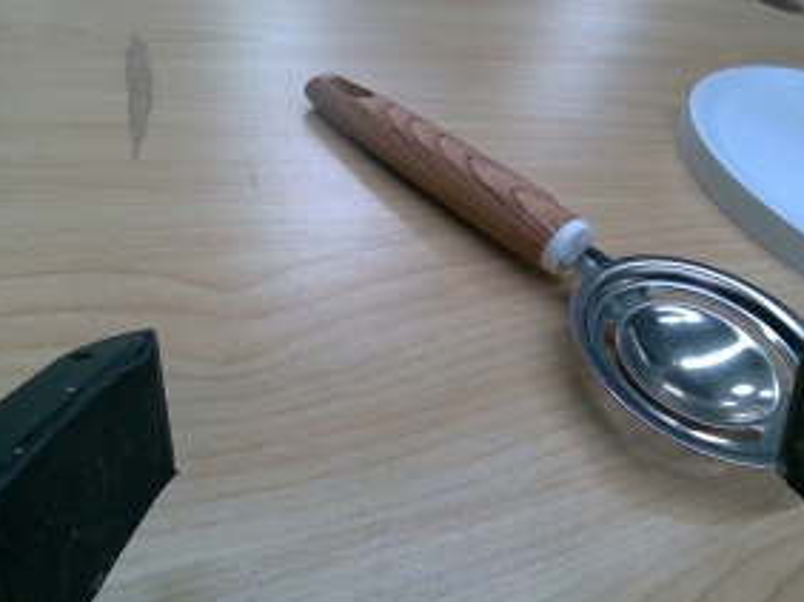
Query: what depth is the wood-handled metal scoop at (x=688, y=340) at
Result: 158 millimetres
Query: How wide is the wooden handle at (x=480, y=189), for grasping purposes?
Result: 19 millimetres
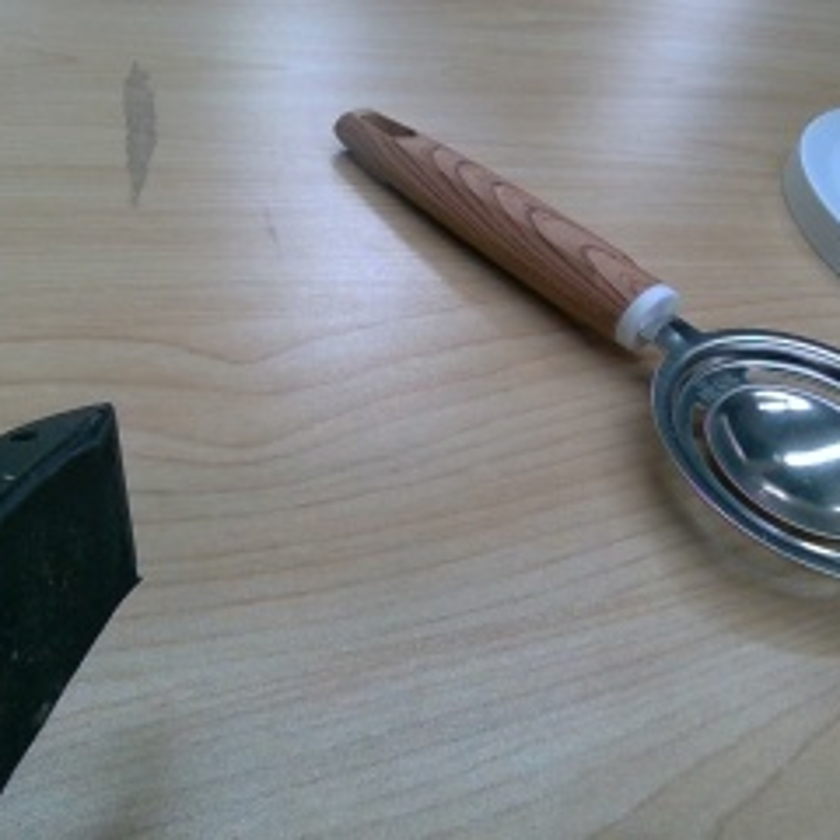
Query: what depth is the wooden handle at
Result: 187 millimetres
